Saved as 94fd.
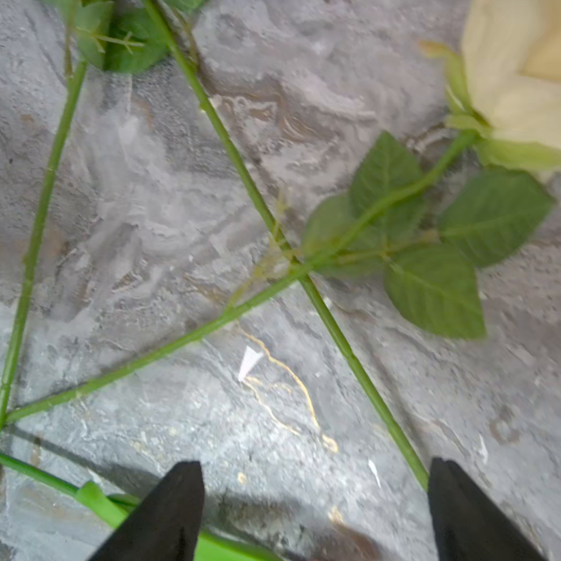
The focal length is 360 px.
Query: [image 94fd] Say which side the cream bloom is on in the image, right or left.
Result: Right.
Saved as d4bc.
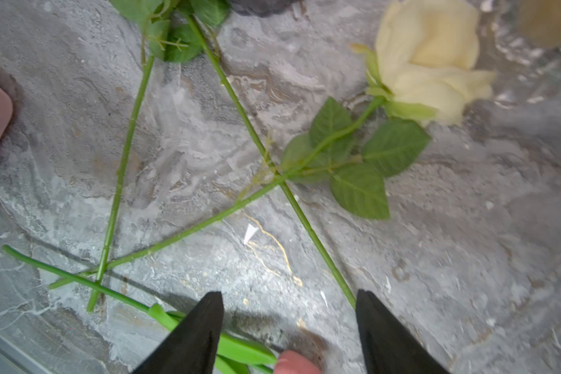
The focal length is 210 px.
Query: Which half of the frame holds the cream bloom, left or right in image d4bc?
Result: Right.
